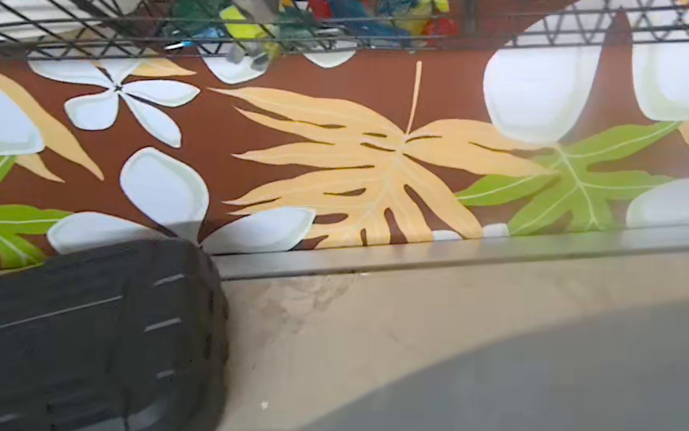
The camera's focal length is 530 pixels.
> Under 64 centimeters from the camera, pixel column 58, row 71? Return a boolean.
True
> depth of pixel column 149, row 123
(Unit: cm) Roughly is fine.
43
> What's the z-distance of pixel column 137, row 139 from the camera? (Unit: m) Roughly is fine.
0.45
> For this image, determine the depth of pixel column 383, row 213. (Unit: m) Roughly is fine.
0.47
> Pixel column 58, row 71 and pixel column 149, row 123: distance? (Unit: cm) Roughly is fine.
6
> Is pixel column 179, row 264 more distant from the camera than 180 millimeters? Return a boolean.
True
